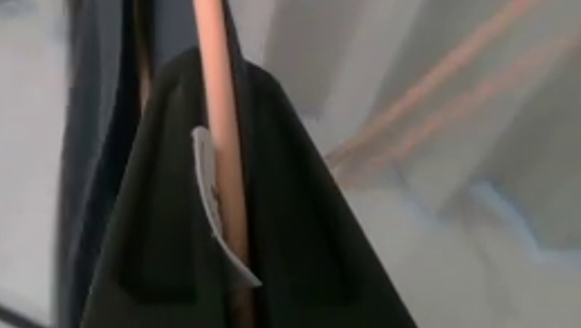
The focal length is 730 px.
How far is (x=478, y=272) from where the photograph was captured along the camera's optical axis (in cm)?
135.5

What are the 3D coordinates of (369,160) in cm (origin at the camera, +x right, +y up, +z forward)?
(13.0, 0.8, 130.4)

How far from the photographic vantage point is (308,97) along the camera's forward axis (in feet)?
4.316

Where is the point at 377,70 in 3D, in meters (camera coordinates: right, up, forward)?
(0.126, 0.140, 1.118)

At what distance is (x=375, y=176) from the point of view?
1.388 m

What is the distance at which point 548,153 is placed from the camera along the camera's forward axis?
50.79 inches

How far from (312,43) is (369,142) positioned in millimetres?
185

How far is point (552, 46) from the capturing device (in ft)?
3.216

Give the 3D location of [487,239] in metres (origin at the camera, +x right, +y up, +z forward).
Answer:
(0.340, -0.129, 1.386)

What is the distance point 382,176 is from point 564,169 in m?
0.294

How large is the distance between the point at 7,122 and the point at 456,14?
797mm

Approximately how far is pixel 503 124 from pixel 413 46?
0.599 feet

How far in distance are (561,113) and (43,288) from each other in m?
0.858

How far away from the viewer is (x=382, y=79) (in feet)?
3.634

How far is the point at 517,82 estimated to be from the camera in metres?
1.060

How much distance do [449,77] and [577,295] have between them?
50.6cm

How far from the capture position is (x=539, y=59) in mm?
1001

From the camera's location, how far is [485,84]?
3.568 ft
